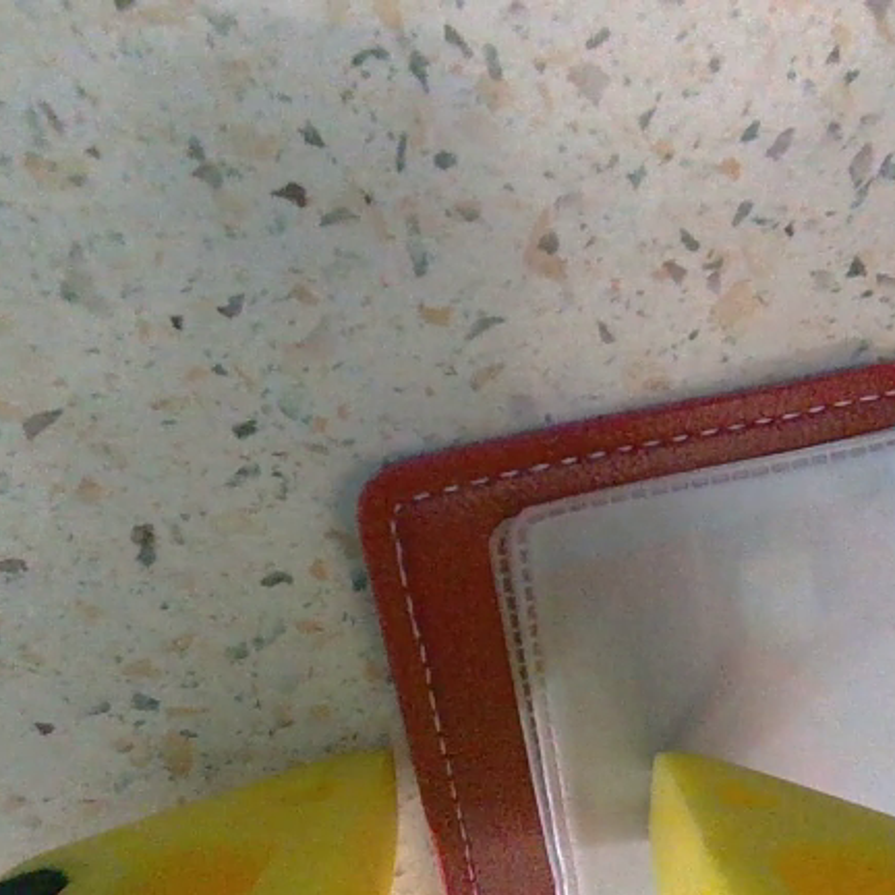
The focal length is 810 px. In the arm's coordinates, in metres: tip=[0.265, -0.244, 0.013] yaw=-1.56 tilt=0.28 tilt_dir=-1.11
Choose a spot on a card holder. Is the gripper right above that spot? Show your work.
Card holder: pixel (452, 624)
Spot straight below the gripper: (520, 786)
Gap right in the image: about -0.008 m
Gap up in the image: about 0.022 m
Image right, in the arm's axes = (cos(yaw), sin(yaw)) = (cos(-1.56), sin(-1.56)) = (0.011, -1.000)
Image up, in the arm's axes = (-sin(yaw), cos(yaw)) = (1.000, 0.011)
Move = gap right * image right + gap up * image up = -0.008 * (0.011, -1.000) + 0.022 * (1.000, 0.011) = (0.022, 0.008) m
New position = tip + move = (0.265, -0.244) + (0.022, 0.008) = (0.287, -0.236) m
Length of the move = sqrt(0.022^2 + 0.008^2) = 0.023 m
Lined up (within 0.02 m)? 0.023 >= 0.02, so no
